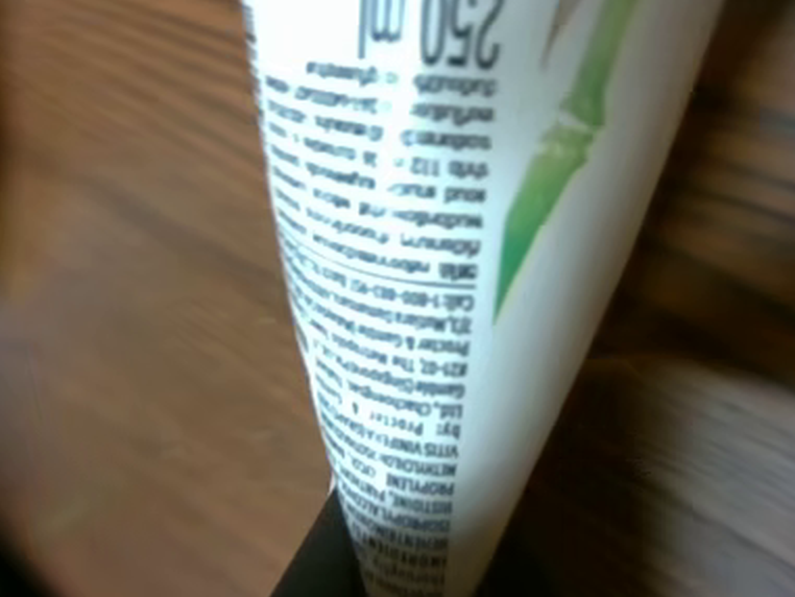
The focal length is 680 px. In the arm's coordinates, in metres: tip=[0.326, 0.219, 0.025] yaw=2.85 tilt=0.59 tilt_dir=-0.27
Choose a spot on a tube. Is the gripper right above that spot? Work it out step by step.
Tube: pixel (478, 24)
Going straight down, the gripper lands at: (523, 397)
Offset right in the picture ≈ 0.013 m (as if seen from straight overhead; perspective puts the point's pixel left of the landing spot)
Offset up in the picture ≈ 0.067 m
Picture right, in the arm's axes = (cos(yaw), sin(yaw)) = (cos(2.85), sin(2.85)) = (-0.958, 0.287)
Picture up, in the arm's axes = (-sin(yaw), cos(yaw)) = (-0.287, -0.958)
Move = offset right × picture right + offset up × picture up = 0.013 × (-0.958, 0.287) + 0.067 × (-0.287, -0.958) = (-0.032, -0.060) m
New position = tip + move = (0.326, 0.219) + (-0.032, -0.060) = (0.294, 0.159) m
Distance to move = √((-0.032)² + (-0.060)²) = 0.068 m
Lined up (within 0.02 m)? 0.068 ≥ 0.02, so no
